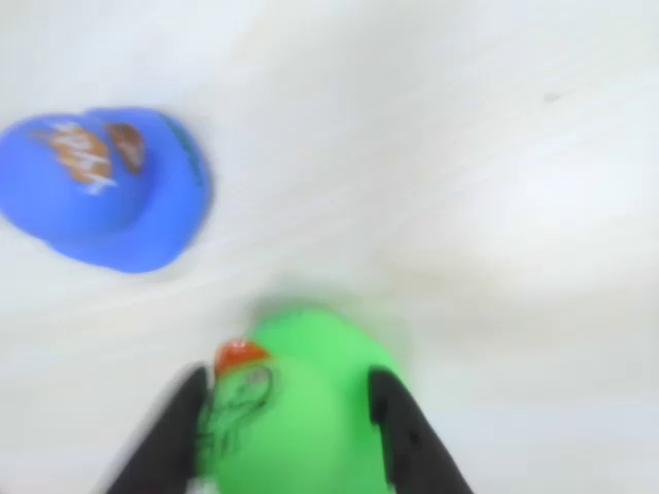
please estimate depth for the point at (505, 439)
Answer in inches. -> 4.5 inches
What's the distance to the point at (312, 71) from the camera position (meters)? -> 0.132 meters
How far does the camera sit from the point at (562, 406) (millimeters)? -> 110 millimeters
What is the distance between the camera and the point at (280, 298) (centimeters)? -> 13.8 centimeters
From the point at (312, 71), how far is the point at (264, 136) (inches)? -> 1.1 inches
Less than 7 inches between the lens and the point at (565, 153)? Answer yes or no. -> yes
